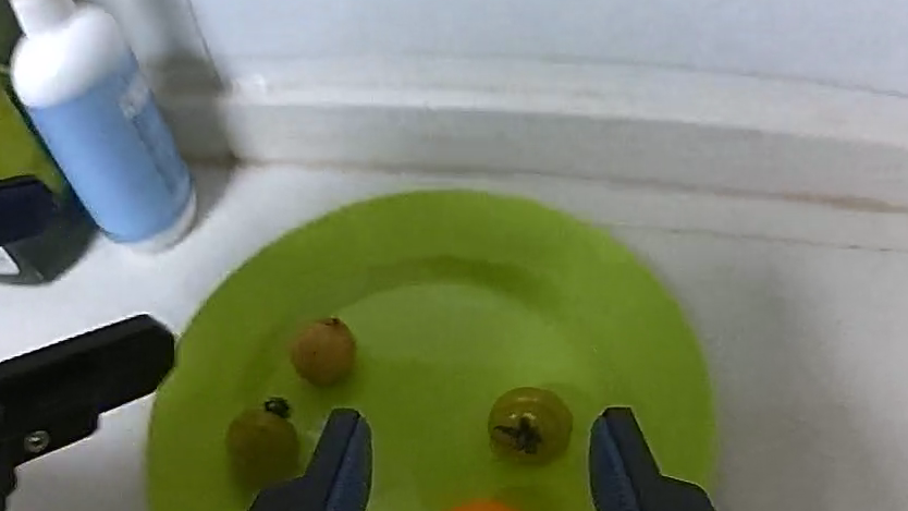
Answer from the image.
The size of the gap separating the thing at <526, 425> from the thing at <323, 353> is 6.3 centimetres.
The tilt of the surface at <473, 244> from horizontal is 20°.
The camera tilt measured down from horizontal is 49°.
